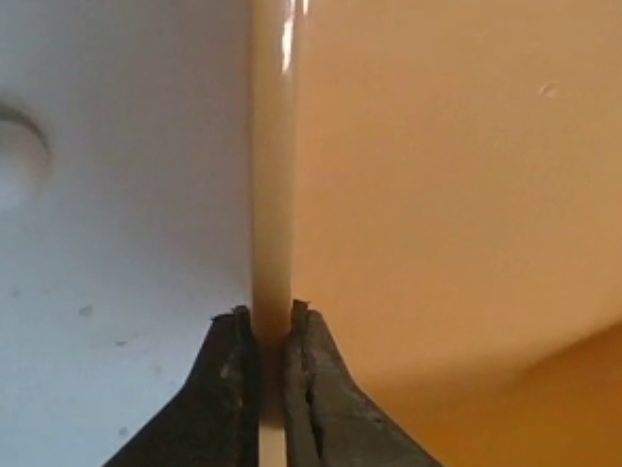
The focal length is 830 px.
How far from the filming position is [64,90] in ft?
0.699

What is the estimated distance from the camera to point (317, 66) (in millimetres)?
189

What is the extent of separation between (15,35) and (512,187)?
13.5 centimetres

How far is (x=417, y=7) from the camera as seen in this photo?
189 millimetres

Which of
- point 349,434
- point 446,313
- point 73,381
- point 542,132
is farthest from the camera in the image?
point 73,381

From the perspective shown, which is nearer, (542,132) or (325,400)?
(325,400)

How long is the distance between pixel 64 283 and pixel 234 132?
72 mm

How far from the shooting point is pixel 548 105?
0.703 ft

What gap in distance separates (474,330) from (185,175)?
9.5 centimetres

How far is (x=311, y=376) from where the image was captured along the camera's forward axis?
0.355ft

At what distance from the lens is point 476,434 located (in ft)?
0.828

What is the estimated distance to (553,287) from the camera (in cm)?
24.9

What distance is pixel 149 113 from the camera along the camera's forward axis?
220 millimetres

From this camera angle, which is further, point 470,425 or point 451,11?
point 470,425

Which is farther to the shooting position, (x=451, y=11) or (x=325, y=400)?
(x=451, y=11)

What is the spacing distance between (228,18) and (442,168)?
0.067 m

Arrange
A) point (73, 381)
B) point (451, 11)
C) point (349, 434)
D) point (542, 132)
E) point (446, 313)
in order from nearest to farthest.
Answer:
point (349, 434) → point (451, 11) → point (542, 132) → point (446, 313) → point (73, 381)

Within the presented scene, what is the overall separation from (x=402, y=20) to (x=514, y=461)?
5.20 inches

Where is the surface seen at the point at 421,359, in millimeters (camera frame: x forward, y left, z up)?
(250, -32, -37)

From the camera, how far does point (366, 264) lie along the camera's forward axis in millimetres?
225

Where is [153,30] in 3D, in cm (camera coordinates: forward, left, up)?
(20.8, 4.0, 5.2)

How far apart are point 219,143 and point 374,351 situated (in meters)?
0.074

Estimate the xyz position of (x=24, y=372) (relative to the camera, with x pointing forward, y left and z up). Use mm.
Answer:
(266, 94, -46)
